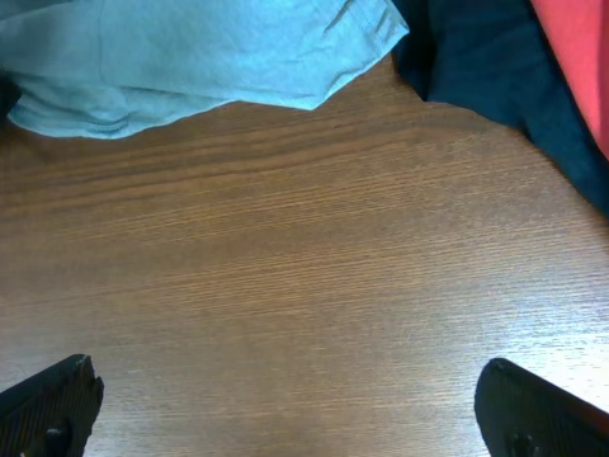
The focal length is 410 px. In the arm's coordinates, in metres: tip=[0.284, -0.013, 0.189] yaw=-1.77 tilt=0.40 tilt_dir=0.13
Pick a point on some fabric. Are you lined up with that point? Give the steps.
Fabric: at (119, 65)
Spot straight below the gripper: (326, 261)
Error right in the picture ≈ -0.140 m
Error up in the picture ≈ 0.134 m
Picture right, in the arm's axes = (cos(yaw), sin(yaw)) = (cos(-1.77), sin(-1.77)) = (-0.198, -0.980)
Picture up, in the arm's axes = (-sin(yaw), cos(yaw)) = (0.980, -0.198)
Move = error right × picture right + error up × picture up = -0.140 × (-0.198, -0.980) + 0.134 × (0.980, -0.198) = (0.159, 0.111) m
New position = tip + move = (0.284, -0.013) + (0.159, 0.111) = (0.443, 0.098) m
Length of the move = √(0.159² + 0.111²) = 0.194 m
Lined up (within 0.02 m)? 0.194 ≥ 0.02, so no
